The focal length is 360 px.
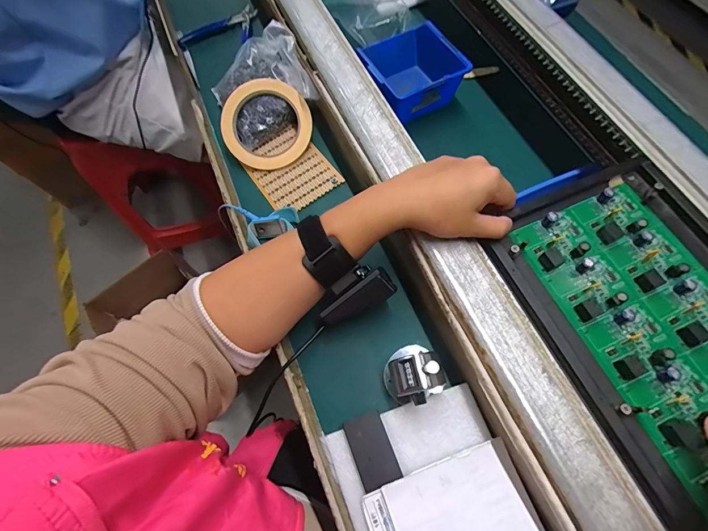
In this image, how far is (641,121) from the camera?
373mm

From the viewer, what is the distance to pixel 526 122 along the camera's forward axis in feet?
2.27

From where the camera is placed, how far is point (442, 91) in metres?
0.52

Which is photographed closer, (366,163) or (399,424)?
(399,424)

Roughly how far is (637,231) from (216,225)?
106.1 centimetres

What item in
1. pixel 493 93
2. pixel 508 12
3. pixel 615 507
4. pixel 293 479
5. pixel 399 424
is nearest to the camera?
pixel 615 507

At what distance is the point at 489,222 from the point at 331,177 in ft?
0.66

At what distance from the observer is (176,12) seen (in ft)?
2.21

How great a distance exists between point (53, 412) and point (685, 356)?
438mm

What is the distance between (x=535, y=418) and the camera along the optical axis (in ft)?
0.85

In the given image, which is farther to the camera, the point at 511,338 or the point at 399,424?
the point at 399,424

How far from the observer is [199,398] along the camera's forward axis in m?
0.27

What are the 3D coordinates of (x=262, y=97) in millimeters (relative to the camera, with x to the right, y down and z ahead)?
(-112, -206, 445)

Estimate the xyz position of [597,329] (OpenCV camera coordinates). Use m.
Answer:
(0.199, 0.052, 0.298)

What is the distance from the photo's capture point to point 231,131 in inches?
17.14

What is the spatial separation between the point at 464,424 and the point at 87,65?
82.7cm

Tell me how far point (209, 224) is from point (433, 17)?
2.695 ft

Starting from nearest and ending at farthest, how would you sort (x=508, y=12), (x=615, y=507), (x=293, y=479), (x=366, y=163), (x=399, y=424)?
(x=615, y=507) → (x=399, y=424) → (x=366, y=163) → (x=293, y=479) → (x=508, y=12)

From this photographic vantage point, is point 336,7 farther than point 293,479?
Yes

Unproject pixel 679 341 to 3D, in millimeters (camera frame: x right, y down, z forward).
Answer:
(263, 62, 294)

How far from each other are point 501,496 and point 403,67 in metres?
0.58

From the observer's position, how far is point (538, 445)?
0.26 metres

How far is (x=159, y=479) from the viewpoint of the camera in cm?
21.6
